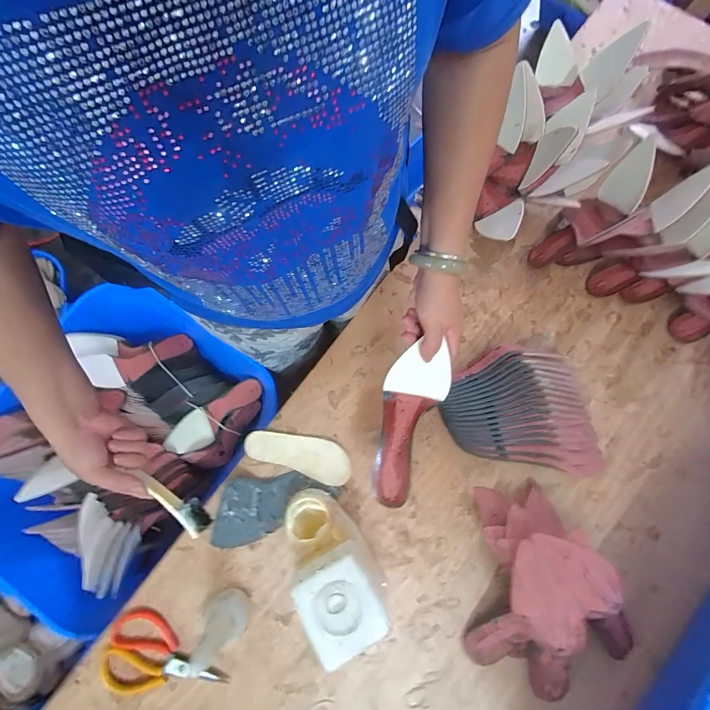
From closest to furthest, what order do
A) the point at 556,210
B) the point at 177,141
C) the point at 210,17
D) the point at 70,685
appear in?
the point at 210,17 < the point at 177,141 < the point at 70,685 < the point at 556,210

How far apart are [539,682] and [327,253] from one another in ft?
2.289

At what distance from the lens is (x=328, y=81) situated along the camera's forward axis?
177 mm

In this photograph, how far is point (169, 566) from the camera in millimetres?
583

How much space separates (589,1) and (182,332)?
218.0 cm

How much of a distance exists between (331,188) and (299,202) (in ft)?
0.075

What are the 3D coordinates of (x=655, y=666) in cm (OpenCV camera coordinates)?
(46.8, 48.5, 54.3)

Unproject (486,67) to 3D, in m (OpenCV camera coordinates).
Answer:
(0.119, -0.260, 0.315)

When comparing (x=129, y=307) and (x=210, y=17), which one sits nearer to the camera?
(x=210, y=17)

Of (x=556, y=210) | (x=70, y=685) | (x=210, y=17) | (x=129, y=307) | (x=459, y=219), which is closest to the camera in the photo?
(x=210, y=17)

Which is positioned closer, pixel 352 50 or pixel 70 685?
pixel 352 50

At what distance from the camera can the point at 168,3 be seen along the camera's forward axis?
0.146 meters

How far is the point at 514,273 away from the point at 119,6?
27.00 inches

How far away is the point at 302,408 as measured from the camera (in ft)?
2.061

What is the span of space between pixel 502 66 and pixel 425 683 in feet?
2.685

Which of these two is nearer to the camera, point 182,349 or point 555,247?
point 555,247

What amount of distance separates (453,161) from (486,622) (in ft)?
2.135

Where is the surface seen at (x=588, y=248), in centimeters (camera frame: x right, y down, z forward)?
(42.4, -19.3, 63.2)

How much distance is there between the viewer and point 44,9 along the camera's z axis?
5.25 inches

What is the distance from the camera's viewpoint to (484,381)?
23.40 inches

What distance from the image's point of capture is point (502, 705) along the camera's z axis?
54.2 centimetres

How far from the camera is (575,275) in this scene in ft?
2.285

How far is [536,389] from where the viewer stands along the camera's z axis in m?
0.559
